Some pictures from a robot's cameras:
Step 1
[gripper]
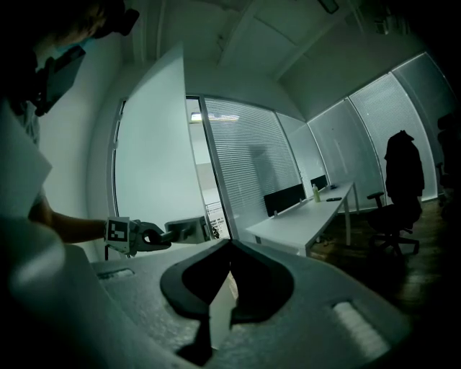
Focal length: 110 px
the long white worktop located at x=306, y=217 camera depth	0.77 m
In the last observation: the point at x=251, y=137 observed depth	1.24 m
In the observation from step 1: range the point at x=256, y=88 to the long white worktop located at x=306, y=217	2.13 m
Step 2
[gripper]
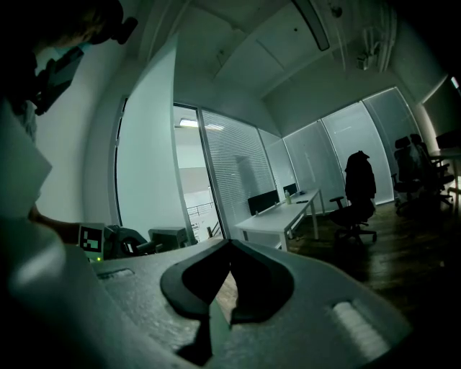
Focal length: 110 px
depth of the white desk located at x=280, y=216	1.05 m
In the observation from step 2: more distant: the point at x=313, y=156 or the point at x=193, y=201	The point at x=193, y=201
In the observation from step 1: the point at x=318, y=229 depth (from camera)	0.52 m
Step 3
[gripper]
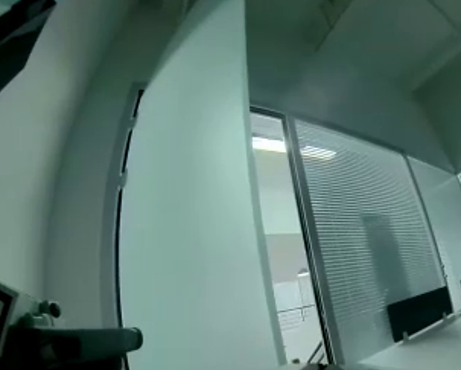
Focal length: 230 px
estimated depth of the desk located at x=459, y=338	0.54 m
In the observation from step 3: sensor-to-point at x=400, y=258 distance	1.17 m
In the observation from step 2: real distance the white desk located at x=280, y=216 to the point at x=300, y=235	1.30 m
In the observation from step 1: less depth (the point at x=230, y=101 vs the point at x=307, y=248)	The point at x=307, y=248
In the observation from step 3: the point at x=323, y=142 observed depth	1.51 m
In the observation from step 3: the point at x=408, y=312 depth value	0.92 m
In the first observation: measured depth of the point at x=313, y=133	2.01 m
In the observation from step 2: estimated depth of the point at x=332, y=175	1.97 m
